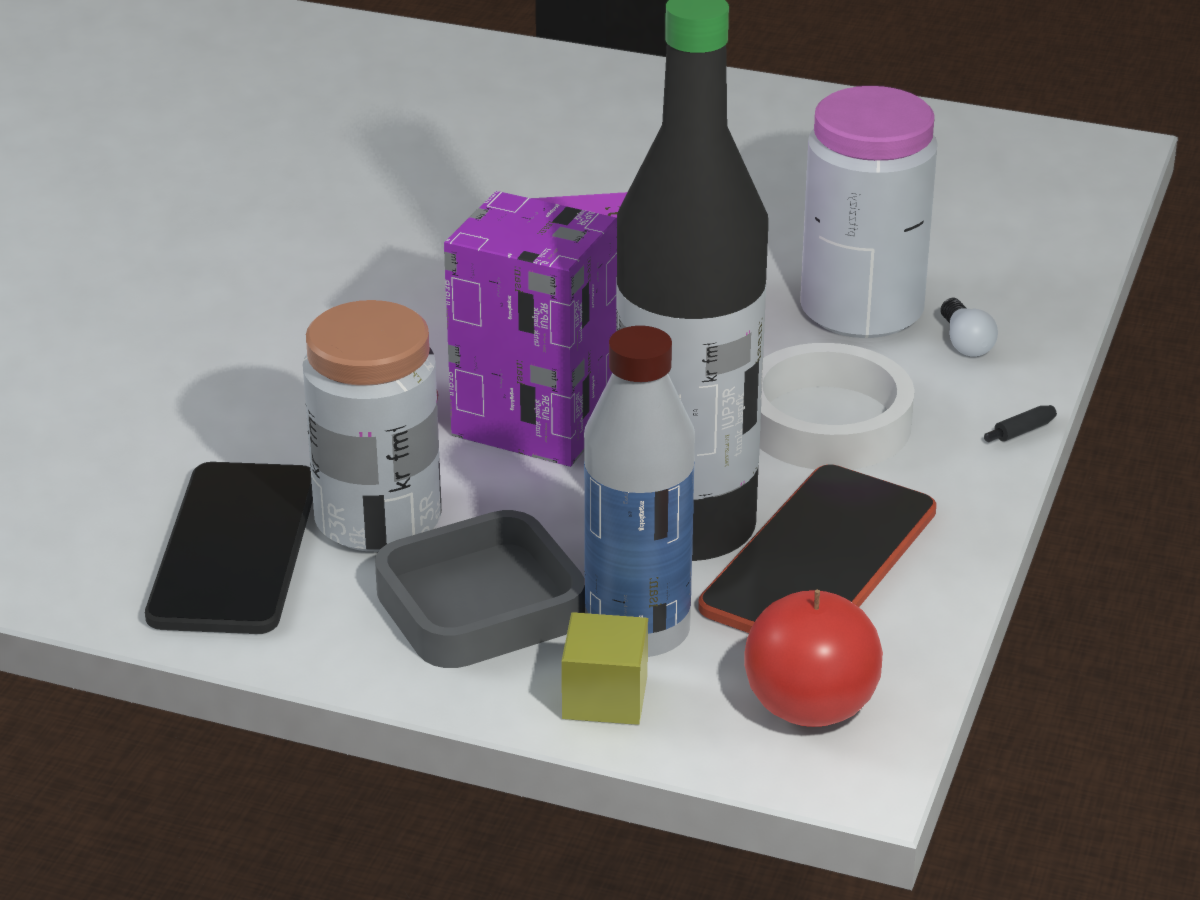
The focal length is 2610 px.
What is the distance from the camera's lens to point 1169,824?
2290mm

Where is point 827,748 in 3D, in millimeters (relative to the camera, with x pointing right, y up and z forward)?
(109, -144, 1254)

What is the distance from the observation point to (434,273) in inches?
63.94

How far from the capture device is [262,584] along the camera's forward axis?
134.8 cm

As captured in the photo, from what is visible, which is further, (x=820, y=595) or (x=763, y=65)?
(x=763, y=65)

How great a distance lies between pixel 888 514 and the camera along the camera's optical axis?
139.8 cm

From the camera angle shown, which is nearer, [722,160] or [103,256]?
[722,160]

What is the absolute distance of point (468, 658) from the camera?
1303 mm

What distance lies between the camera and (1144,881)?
2.231 metres

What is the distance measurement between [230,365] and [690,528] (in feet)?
1.222

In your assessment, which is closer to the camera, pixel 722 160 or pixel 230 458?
pixel 722 160

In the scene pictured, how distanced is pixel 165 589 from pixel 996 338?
0.514 meters

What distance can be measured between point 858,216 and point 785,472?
167mm

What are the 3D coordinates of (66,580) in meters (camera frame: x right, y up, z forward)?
(-0.279, -0.068, 1.364)

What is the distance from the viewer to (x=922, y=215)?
1.523 m

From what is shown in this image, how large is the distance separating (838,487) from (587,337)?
15.9 centimetres

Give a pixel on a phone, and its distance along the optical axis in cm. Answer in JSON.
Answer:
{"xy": [232, 549], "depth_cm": 137.3}

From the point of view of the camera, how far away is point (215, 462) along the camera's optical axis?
1.439 metres
